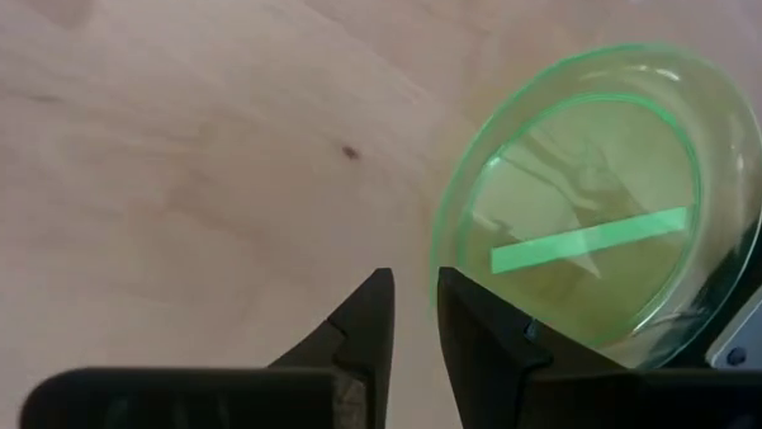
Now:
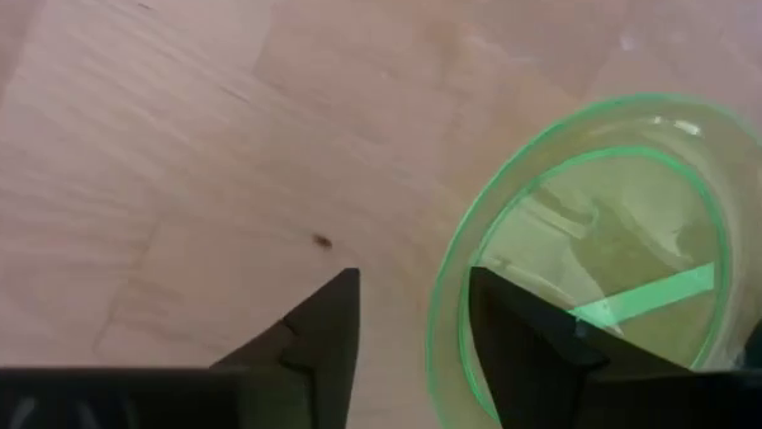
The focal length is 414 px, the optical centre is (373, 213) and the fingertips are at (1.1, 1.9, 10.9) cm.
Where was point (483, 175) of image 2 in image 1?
[492, 105]
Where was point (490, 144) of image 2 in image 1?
[500, 77]
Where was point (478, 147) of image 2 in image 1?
[490, 79]
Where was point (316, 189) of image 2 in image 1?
[347, 106]
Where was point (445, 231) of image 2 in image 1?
[455, 151]
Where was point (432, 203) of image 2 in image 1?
[446, 126]
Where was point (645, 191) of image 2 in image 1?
[626, 133]
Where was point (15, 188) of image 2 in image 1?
[97, 82]
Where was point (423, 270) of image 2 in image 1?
[433, 186]
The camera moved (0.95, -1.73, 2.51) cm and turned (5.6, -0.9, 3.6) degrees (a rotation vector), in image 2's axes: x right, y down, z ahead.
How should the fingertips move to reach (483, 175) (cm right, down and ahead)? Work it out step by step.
In image 1: (492, 105)
Lens distortion: small
With the camera's turn undone = (492, 105) rotated by (-5.6, 0.9, -3.6) degrees = (491, 140)
Shift in y = 140 − 175 = -35 px
Pixels from centre = 140 − 213 = -73 px
Depth = (focal length × move down − pixels from centre × move ahead) ÷ shift = (414 × (-1.73) − (-73) × 2.51) ÷ (-35) = (-716.22 − (-183.23)) ÷ (-35) = -532.99 ÷ (-35) = 15.2 cm
Right of the camera = (x − centre x) × depth ÷ focal length = (483 − 373) × 15.2 ÷ 414 = 4.0 cm
Down from the camera = (y − centre y) × depth ÷ focal length = (175 − 213) × 15.2 ÷ 414 = -1.4 cm
From the fingertips = (right, down, depth) − fingertips = (4.0, -1.4, 15.2) − (1.1, 1.9, 10.9) = (2.9, -3.3, 4.3) cm
If I closed now, would that point be between the fingertips? no
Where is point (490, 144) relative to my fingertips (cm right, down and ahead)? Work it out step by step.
In image 1: (500, 77)
Lens distortion: small
With the camera's turn undone = (500, 77) rotated by (-5.6, 0.9, -3.6) degrees = (496, 112)
Shift in y = 112 − 144 = -32 px
Pixels from centre = 112 − 213 = -101 px
Depth = (focal length × move down − pixels from centre × move ahead) ÷ shift = (414 × (-1.73) − (-101) × 2.51) ÷ (-32) = (-716.22 − (-253.51)) ÷ (-32) = -462.71 ÷ (-32) = 14.5 cm
Right of the camera = (x − centre x) × depth ÷ focal length = (490 − 373) × 14.5 ÷ 414 = 4.1 cm
Down from the camera = (y − centre y) × depth ÷ focal length = (144 − 213) × 14.5 ÷ 414 = -2.4 cm
From the fingertips = (right, down, depth) − fingertips = (4.1, -2.4, 14.5) − (1.1, 1.9, 10.9) = (3.0, -4.3, 3.6) cm
If I closed now, would that point be between the fingertips? no
